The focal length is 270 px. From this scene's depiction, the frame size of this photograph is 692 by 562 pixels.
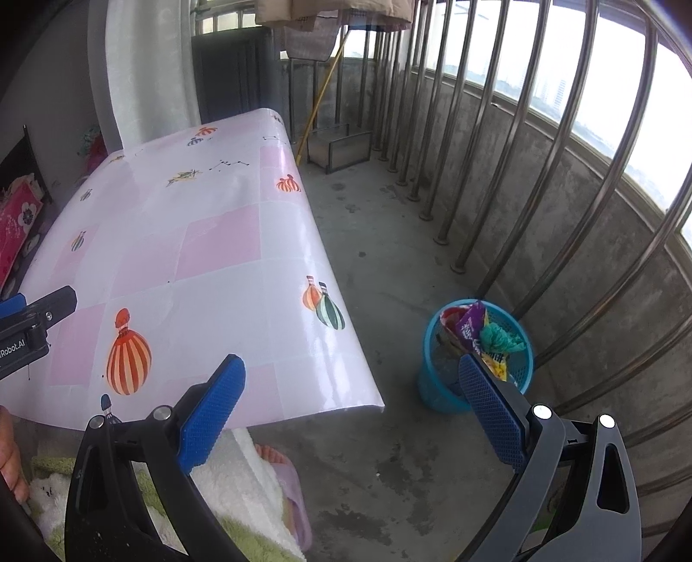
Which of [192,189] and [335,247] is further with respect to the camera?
[335,247]

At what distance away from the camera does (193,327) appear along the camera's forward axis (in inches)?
7.13

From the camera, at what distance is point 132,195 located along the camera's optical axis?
12.33 inches

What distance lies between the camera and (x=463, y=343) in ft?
1.461

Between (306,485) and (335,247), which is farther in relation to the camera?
(335,247)

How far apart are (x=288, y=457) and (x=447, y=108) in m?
1.185

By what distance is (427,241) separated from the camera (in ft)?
3.149

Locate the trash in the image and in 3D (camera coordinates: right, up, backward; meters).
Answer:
(485, 333), at (0.250, -0.096, -0.448)

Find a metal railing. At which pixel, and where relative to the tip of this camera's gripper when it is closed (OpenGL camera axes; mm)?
(510, 143), offset (389, 383, -374)

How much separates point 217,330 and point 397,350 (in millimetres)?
559

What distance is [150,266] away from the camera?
0.721 feet

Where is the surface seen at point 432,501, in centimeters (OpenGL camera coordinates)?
(17.9, -49.1, -42.2)

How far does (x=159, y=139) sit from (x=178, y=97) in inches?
13.15

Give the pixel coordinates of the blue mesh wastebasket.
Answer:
(437, 389)

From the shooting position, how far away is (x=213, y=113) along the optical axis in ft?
2.633

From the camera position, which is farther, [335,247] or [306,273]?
[335,247]

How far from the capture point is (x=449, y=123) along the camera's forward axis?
2.380 ft

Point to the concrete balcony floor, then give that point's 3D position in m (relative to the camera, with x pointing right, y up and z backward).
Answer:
(389, 260), at (0.125, 0.078, -0.884)

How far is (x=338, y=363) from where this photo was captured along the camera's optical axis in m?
0.180

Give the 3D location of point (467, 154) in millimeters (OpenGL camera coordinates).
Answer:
(346, 388, -676)

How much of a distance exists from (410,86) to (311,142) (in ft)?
1.909
